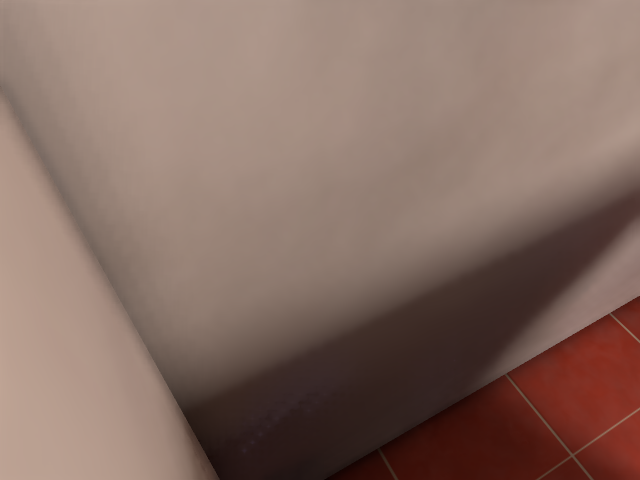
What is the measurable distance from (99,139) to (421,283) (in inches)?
13.48

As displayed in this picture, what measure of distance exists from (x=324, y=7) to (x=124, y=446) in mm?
184

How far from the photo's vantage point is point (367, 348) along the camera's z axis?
52.4 centimetres

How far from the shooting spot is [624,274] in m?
0.913

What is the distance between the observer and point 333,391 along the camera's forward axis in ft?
1.869

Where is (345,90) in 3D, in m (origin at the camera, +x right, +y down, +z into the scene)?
(0.013, -0.077, 0.247)

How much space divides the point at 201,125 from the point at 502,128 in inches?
8.89

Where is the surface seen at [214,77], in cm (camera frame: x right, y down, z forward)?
(-4.5, -7.0, 20.6)

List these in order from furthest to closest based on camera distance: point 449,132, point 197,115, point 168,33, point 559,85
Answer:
1. point 559,85
2. point 449,132
3. point 197,115
4. point 168,33

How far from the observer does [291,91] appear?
9.08 inches

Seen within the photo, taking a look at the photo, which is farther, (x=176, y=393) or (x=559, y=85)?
(x=176, y=393)

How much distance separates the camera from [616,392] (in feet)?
3.348

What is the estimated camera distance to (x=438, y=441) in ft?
3.109

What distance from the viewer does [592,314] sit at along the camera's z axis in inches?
41.21

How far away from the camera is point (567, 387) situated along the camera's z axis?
1025mm

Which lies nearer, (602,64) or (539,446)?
(602,64)

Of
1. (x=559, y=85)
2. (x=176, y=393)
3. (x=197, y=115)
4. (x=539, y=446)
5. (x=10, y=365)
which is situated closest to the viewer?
(x=10, y=365)

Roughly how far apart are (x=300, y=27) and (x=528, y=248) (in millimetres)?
434

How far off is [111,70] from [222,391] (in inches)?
12.33

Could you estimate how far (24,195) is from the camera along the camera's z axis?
13.6cm

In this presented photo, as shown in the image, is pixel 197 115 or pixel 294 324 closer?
pixel 197 115

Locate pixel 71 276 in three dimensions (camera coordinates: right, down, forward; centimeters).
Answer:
(-8.2, 1.2, 15.7)

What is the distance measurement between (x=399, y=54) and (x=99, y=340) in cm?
19.4
